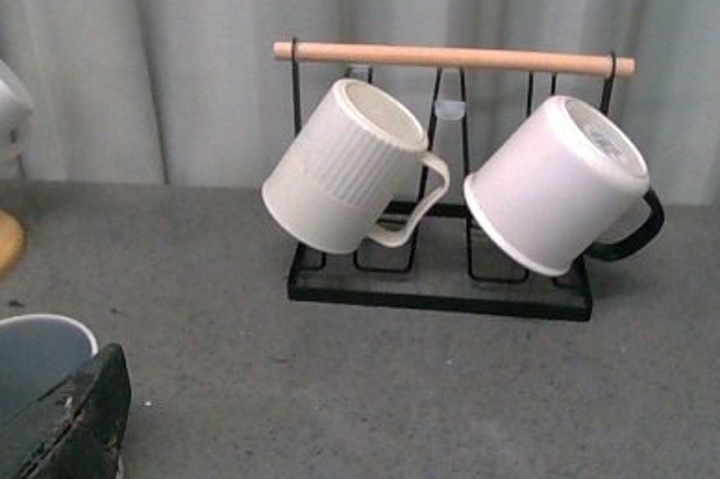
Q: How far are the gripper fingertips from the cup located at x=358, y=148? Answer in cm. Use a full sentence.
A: Measured from the fingertips, the cup located at x=358, y=148 is 37.2 cm away.
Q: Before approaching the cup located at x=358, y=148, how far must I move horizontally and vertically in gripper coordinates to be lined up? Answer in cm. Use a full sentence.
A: The sideways and vertical offset from the gripper's axis to the cup located at x=358, y=148 is 0.8 cm left and 13.7 cm down.
